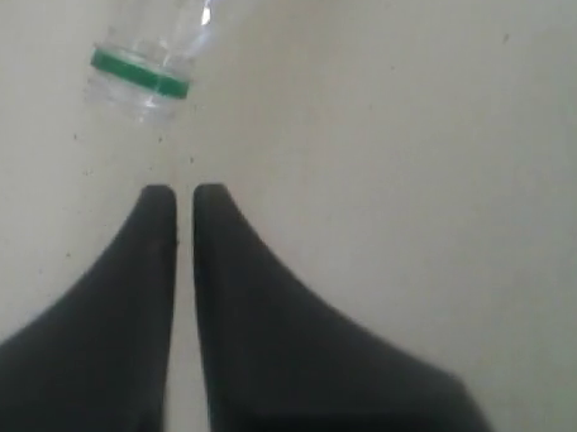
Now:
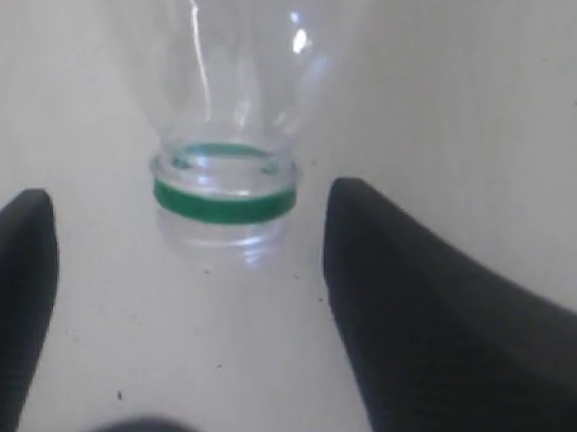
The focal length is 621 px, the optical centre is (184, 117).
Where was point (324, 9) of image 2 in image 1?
[236, 5]
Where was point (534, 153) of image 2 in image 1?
[342, 139]
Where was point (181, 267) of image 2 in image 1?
[73, 173]
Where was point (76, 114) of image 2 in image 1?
[31, 31]
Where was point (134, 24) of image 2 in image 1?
out of view
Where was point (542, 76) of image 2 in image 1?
[357, 88]
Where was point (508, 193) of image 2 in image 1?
[319, 164]
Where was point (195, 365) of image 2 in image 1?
[56, 260]
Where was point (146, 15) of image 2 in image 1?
out of view
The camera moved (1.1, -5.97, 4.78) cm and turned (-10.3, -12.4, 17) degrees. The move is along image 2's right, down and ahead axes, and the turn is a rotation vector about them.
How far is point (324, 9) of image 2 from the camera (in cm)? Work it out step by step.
Same point in image 1: (236, 5)
Lens distortion: small
Corrected for the turn = (236, 5) rotated by (10.3, 12.4, -17) degrees = (324, -153)
Disparity in y = -153 − 9 = -162 px
Pixels from centre = -153 − 117 = -270 px
Depth = (focal length × move down − pixels from centre × move ahead) ÷ disparity = (621 × (-5.97) − (-270) × 4.78) ÷ (-162) = (-3707.37 − (-1290.6)) ÷ (-162) = -2416.77 ÷ (-162) = 14.9 cm
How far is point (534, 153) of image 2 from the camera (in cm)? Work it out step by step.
Same point in image 1: (342, 139)
Lens distortion: small
Corrected for the turn = (342, 139) rotated by (10.3, 12.4, -17) degrees = (481, -49)
Disparity in y = -49 − 153 = -202 px
Pixels from centre = -49 − 117 = -166 px
Depth = (focal length × move down − pixels from centre × move ahead) ÷ disparity = (621 × (-5.97) − (-166) × 4.78) ÷ (-202) = (-3707.37 − (-793.48)) ÷ (-202) = -2913.89 ÷ (-202) = 14.4 cm
